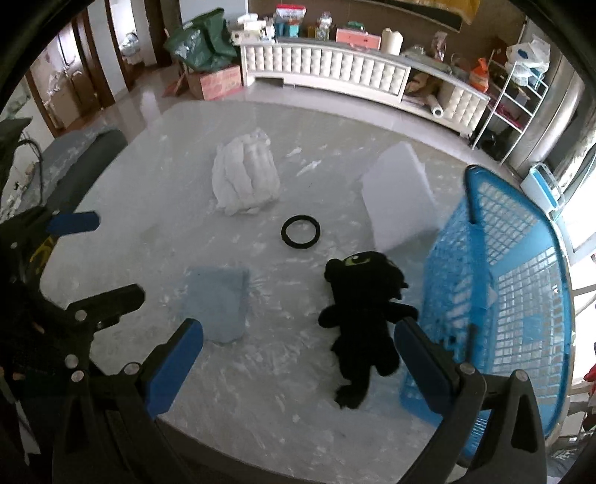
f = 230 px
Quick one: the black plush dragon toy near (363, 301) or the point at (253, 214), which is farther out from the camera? The farther one is the point at (253, 214).
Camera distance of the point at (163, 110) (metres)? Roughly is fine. That's 1.26 m.
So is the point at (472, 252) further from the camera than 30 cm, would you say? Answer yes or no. No.
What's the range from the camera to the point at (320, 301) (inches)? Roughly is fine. 9 in from the camera.
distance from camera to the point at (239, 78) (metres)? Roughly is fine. Depth: 1.23 m.
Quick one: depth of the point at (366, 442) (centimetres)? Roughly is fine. Roughly 17 cm.
